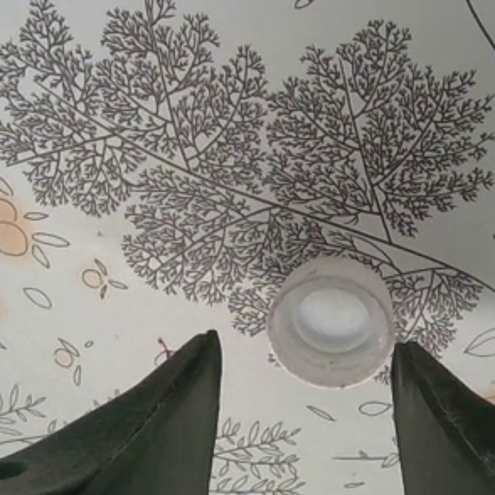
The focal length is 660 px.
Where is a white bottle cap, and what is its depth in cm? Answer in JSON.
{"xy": [330, 319], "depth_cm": 15.8}
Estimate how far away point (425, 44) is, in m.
0.143
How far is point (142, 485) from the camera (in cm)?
8.1
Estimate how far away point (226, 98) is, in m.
0.153
